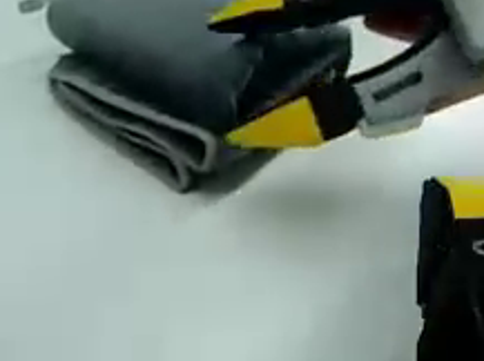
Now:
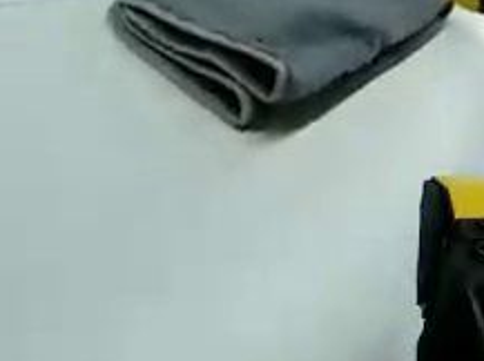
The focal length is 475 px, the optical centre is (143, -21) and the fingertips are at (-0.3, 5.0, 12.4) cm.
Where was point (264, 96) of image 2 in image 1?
[197, 161]
